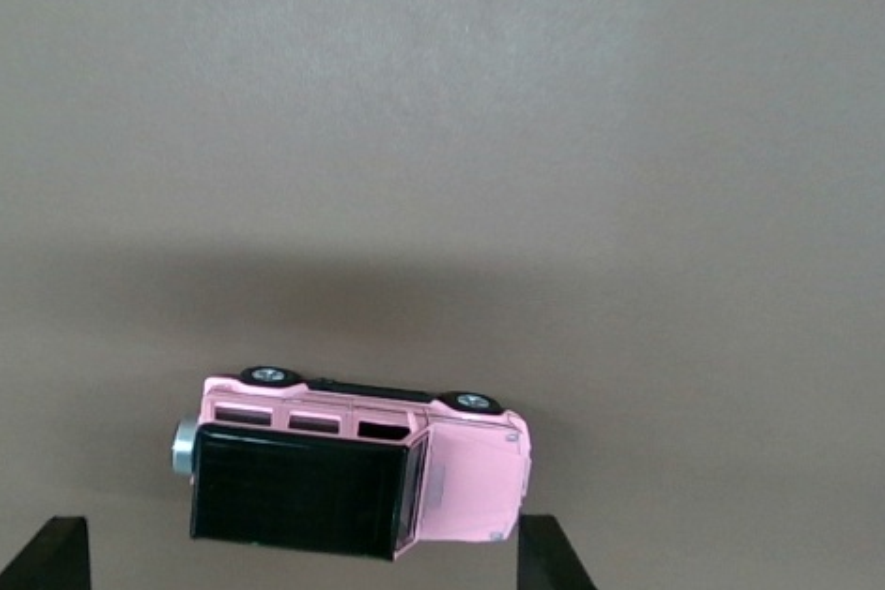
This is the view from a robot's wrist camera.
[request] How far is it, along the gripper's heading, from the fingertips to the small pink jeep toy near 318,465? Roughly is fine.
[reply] 3 inches
